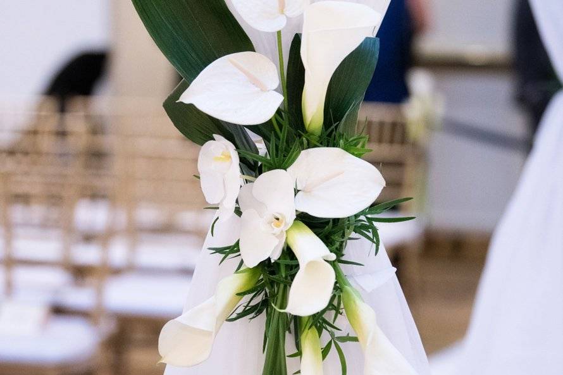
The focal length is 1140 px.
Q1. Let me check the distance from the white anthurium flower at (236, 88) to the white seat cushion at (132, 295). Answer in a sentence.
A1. The distance of the white anthurium flower at (236, 88) from the white seat cushion at (132, 295) is about 4.6 ft.

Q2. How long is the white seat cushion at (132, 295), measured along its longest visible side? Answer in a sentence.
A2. Taking its longest dimension, the white seat cushion at (132, 295) measures about 1.1 ft.

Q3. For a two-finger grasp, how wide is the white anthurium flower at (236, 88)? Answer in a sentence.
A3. The white anthurium flower at (236, 88) has a width of 0.3 ft.

